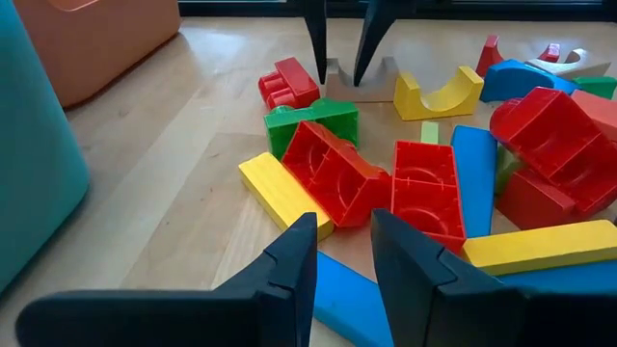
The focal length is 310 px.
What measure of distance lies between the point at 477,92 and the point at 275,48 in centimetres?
23.4

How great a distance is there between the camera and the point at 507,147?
0.522 ft

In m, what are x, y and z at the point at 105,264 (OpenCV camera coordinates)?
(-0.113, 0.048, 0.170)

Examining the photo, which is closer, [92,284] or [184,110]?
[92,284]

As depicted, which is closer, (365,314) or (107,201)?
(365,314)

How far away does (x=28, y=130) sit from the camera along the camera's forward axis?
157 millimetres

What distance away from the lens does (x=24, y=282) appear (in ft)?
0.54

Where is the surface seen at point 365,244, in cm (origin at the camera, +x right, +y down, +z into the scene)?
(3.0, 3.7, 17.1)

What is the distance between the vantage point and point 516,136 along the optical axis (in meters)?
0.15

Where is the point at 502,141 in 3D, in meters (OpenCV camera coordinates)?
(0.096, -0.018, 0.155)

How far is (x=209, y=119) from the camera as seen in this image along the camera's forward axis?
0.27m

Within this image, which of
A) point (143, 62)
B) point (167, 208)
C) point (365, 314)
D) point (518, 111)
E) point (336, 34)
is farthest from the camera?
point (336, 34)

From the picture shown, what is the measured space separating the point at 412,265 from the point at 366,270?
9.6 centimetres

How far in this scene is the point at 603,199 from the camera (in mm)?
157

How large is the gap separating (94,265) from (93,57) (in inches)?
8.62

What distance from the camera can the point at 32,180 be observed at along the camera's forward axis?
16.2 cm

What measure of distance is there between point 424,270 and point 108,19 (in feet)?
1.18

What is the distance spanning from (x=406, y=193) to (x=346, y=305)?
59 mm

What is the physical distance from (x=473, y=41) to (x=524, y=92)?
0.468 feet

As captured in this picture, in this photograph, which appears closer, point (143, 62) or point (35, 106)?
point (35, 106)

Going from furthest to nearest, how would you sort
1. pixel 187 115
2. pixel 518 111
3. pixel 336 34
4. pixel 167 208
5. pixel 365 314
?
pixel 336 34
pixel 187 115
pixel 167 208
pixel 518 111
pixel 365 314

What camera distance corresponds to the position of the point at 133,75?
0.34m

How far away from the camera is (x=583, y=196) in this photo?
0.524 ft
